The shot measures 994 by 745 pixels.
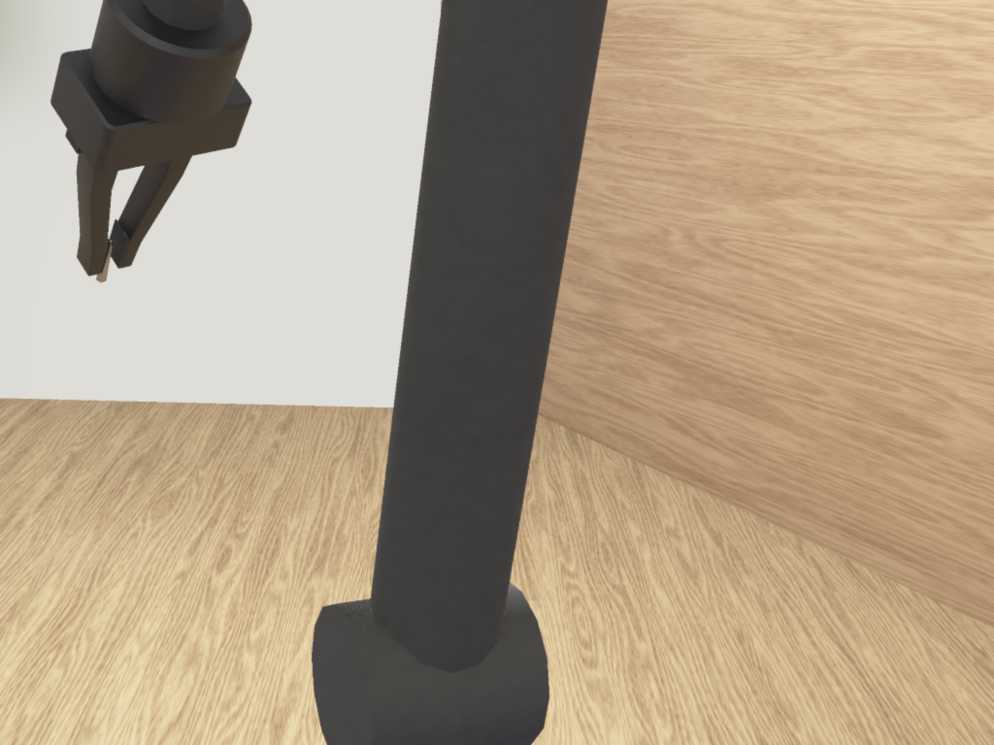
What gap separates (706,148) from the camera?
4.074 meters

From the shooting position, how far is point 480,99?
35.0 cm

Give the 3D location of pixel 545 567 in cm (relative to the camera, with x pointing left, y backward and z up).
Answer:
(-11.9, -357.7, -48.5)

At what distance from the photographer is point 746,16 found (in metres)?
3.873

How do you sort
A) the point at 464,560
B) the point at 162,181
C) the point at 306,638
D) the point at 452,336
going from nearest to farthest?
the point at 452,336, the point at 464,560, the point at 162,181, the point at 306,638

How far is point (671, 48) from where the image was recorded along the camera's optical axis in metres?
4.176

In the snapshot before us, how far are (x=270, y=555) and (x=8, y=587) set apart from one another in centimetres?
62.4

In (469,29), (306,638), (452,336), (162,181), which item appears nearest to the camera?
(469,29)

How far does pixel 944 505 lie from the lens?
11.156 feet

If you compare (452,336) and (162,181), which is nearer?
(452,336)

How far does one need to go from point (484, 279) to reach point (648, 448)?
13.487 feet

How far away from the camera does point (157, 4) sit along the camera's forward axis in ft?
2.304

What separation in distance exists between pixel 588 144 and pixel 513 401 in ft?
14.043

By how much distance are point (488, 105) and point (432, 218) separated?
3.6 cm

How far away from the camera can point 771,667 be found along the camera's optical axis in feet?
10.010

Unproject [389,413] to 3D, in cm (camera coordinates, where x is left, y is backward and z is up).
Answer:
(36.9, -496.0, -14.2)

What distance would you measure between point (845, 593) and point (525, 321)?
3.260m

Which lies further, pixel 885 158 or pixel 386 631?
pixel 885 158

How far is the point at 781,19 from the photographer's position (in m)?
3.753

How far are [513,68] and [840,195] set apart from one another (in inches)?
134.08

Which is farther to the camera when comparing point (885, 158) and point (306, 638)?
point (885, 158)

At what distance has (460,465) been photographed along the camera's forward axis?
39.2 centimetres

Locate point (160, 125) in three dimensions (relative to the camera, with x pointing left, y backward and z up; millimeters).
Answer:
(173, -743, 127)
